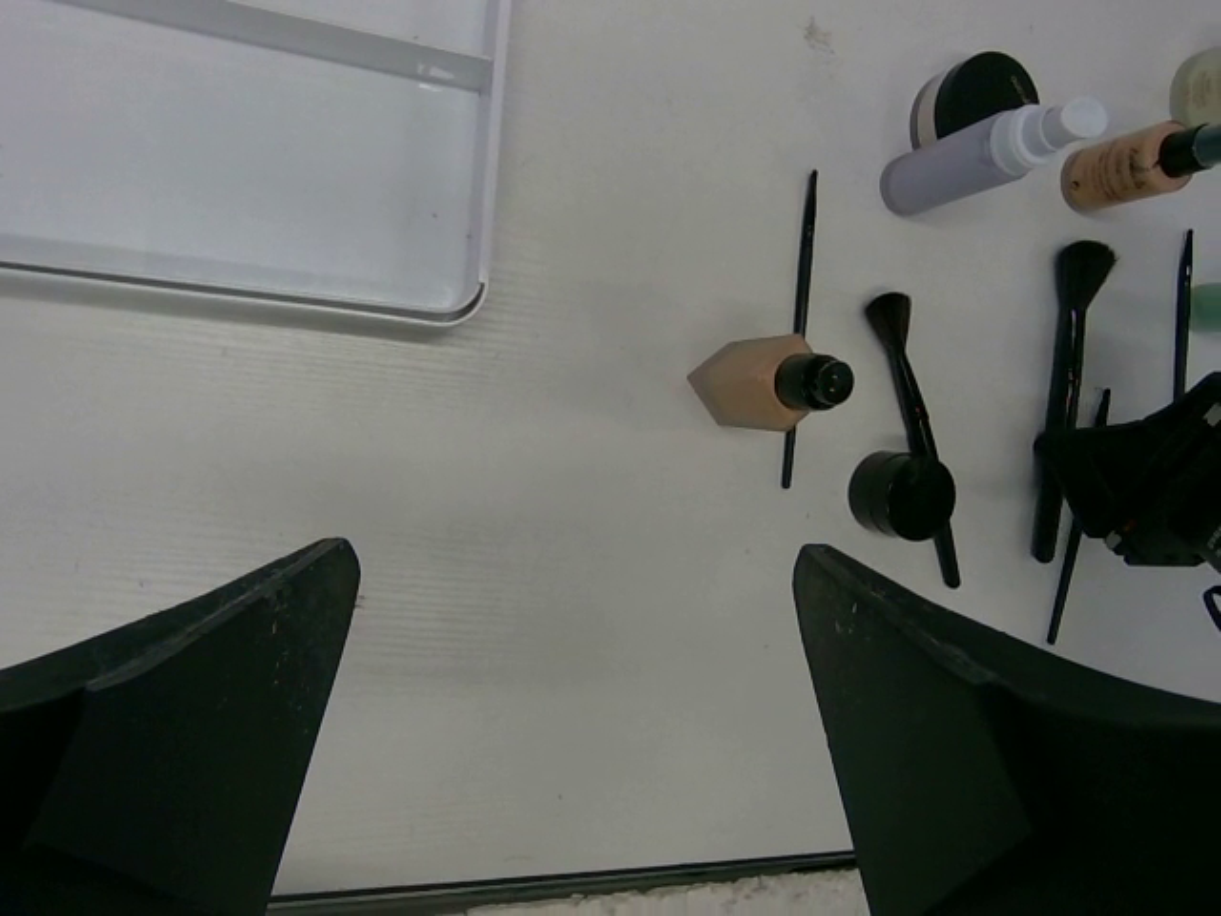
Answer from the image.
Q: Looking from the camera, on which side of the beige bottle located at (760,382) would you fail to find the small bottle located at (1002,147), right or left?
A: left
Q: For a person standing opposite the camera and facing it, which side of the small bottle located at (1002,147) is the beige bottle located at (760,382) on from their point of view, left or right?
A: right
